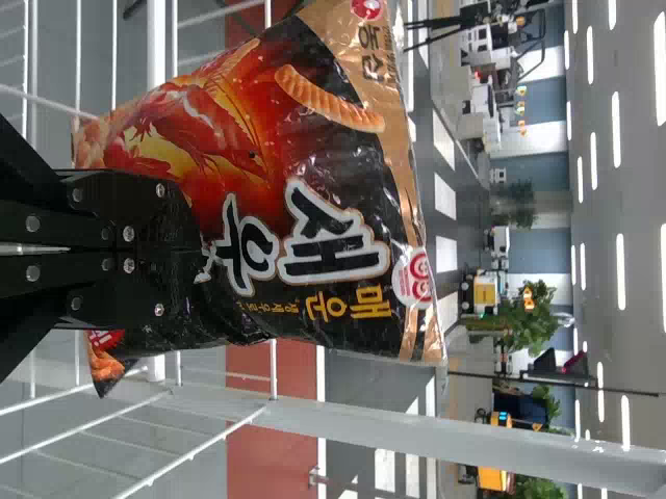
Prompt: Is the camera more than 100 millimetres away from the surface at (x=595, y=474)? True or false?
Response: true

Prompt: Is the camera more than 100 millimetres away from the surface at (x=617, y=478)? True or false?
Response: true

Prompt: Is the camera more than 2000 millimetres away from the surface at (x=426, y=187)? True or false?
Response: true

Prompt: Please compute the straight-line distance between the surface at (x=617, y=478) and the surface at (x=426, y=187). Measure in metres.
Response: 5.365 metres

